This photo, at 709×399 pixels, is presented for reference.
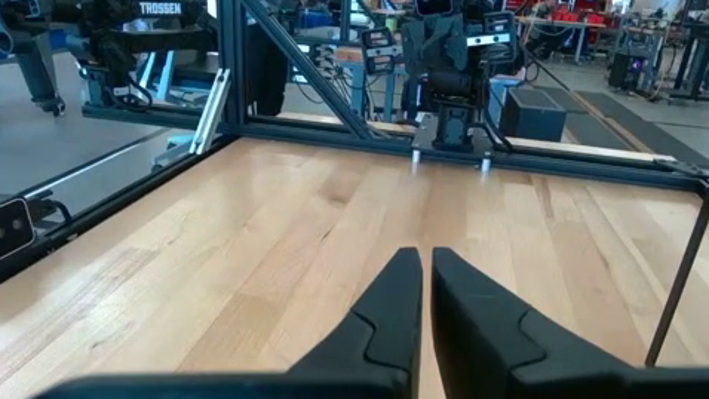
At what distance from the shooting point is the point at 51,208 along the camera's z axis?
485 mm

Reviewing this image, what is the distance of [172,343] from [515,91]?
267.6 cm

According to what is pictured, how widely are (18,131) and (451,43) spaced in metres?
3.700

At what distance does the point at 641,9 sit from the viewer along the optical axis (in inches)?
170.26

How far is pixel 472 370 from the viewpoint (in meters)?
0.078

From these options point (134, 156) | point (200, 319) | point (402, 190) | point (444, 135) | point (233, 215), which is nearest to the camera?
point (200, 319)

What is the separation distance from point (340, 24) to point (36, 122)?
2618mm

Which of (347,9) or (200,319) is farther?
(347,9)

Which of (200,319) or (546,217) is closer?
(200,319)

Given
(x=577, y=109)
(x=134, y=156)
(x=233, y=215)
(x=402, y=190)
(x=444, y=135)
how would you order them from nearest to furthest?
(x=233, y=215)
(x=402, y=190)
(x=444, y=135)
(x=134, y=156)
(x=577, y=109)

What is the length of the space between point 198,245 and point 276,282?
10.2 centimetres

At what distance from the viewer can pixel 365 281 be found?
433 millimetres

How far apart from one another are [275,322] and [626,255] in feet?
1.216

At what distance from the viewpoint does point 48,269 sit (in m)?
0.431

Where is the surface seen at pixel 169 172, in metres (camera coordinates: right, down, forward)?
(-0.240, -0.035, 0.647)

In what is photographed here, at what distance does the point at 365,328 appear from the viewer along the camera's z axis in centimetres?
6.8

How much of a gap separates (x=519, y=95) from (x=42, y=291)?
2.574 m

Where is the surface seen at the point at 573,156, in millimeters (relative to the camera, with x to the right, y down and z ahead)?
(356, -70, 763)

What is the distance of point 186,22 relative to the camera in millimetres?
959

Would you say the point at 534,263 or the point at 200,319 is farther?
the point at 534,263

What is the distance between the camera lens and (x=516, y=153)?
0.760 meters

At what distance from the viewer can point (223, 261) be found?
0.453m

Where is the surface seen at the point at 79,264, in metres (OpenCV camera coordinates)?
(-0.242, 0.057, 0.440)
